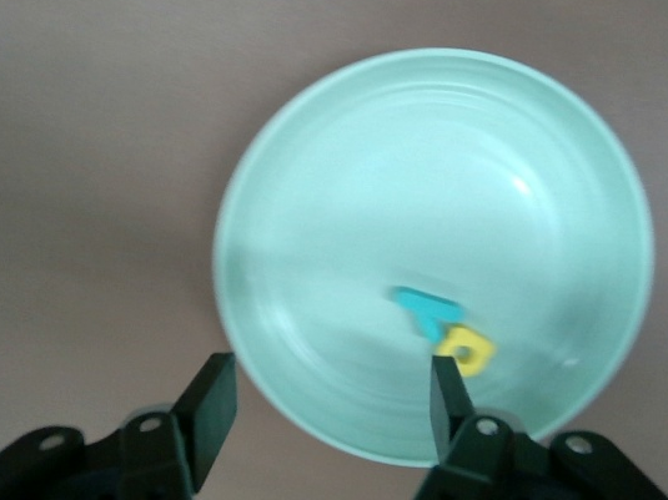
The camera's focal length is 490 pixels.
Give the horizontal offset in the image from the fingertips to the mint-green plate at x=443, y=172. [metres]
0.048 m to the right to line up with the mint-green plate at x=443, y=172.
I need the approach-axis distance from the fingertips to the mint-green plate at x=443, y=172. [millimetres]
About 78 mm.
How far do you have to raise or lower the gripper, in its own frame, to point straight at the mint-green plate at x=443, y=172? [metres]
For the arm to point straight at the mint-green plate at x=443, y=172, its up/down shift in the gripper's own frame is 0.066 m up.
